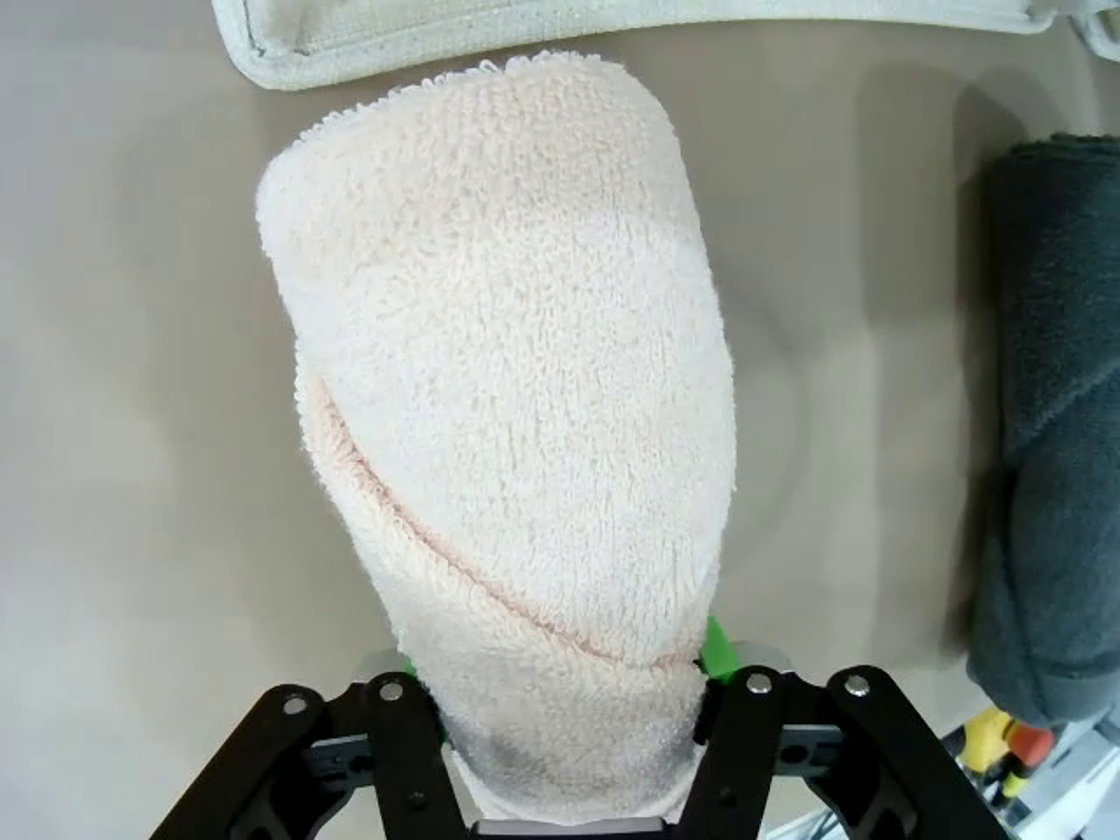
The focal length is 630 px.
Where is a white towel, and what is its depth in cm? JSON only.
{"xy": [483, 244], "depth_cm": 7.7}
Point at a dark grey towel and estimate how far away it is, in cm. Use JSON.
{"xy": [1043, 657], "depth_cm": 17.5}
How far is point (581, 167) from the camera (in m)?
0.078
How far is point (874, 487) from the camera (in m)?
0.198
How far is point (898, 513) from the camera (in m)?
0.204
